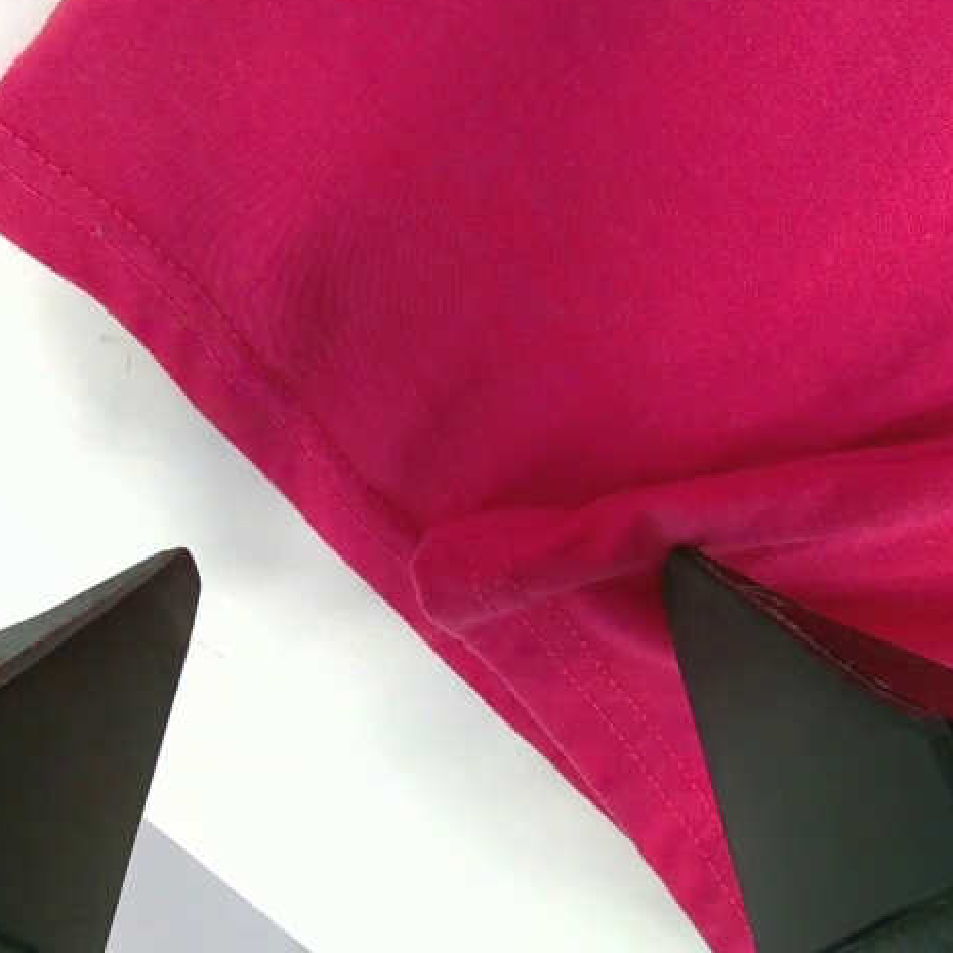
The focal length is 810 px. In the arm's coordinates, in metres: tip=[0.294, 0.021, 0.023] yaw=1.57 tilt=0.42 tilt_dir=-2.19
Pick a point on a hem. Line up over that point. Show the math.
Hem: pixel (515, 554)
Spot straight below the gripper: (428, 566)
Offset right in the picture ≈ 0.016 m
Offset up in the picture ≈ 0.007 m
Picture right, in the arm's axes = (cos(yaw), sin(yaw)) = (cos(1.57), sin(1.57)) = (0.001, 1.000)
Picture up, in the arm's axes = (-sin(yaw), cos(yaw)) = (-1.000, 0.001)
Move = offset right × picture right + offset up × picture up = 0.016 × (0.001, 1.000) + 0.007 × (-1.000, 0.001) = (-0.007, 0.016) m
Target = tip + move = (0.294, 0.021) + (-0.007, 0.016) = (0.287, 0.037) m
Distance to move = √((-0.007)² + 0.016²) = 0.017 m
Lined up already (within 0.02 m)? 0.017 < 0.02, so yes
